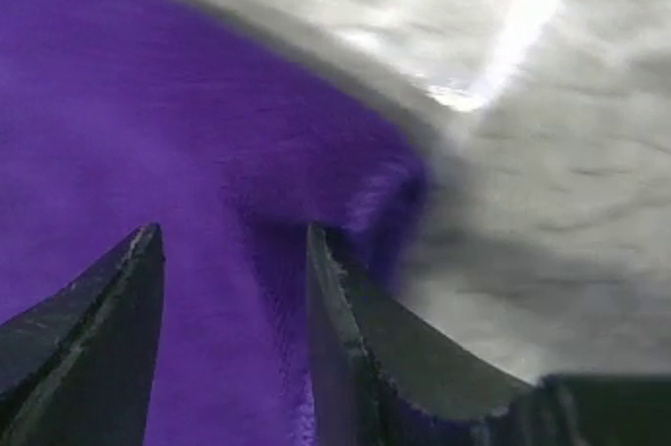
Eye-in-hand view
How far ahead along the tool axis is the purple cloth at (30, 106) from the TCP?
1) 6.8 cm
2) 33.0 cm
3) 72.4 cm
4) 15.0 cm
1) 6.8 cm
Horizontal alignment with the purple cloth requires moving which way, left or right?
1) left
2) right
1) left
